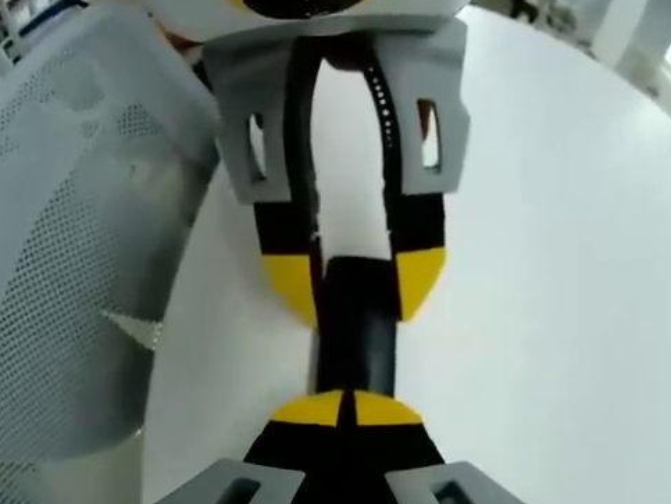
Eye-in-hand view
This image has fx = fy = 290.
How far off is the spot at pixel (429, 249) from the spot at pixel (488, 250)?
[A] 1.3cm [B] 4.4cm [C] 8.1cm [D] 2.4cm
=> [C]
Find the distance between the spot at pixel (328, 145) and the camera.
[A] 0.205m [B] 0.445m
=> [A]
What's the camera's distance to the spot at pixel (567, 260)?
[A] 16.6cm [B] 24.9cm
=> [A]
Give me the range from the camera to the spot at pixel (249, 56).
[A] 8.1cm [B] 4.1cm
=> [A]
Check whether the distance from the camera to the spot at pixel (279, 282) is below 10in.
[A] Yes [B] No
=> [A]
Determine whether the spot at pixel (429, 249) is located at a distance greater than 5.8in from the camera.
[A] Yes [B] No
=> [B]
